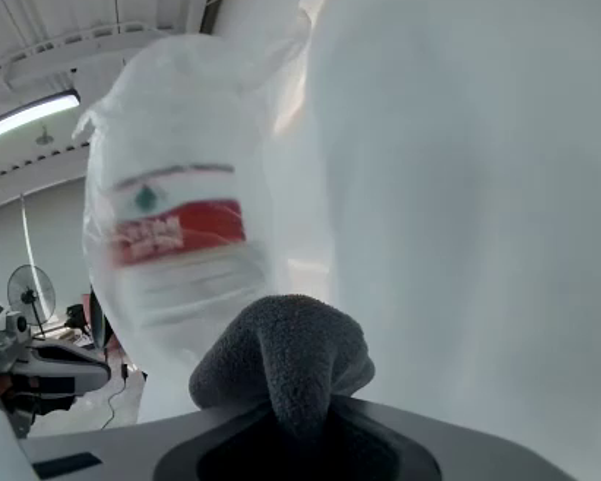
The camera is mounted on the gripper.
Operator: Say which is nearer to the lens: the grey cloth located at (284,348) or the point at (449,168). Tell me briefly.
Robot: Looks like the grey cloth located at (284,348).
Operator: How far apart, point to point, are the grey cloth located at (284,348) and the point at (408,108), in millimetres? Answer in a sentence.
Robot: It comes to 360 millimeters.
Operator: Going by depth from the camera, is the point at (509,361) the nearer one relative to the point at (287,372)? Write 1 for yes and 0 for no.
Robot: 0
Operator: If I'm looking through this camera, how far away is the point at (408,108), in millimetres? Answer in a sentence.
Robot: It's 292 millimeters away.
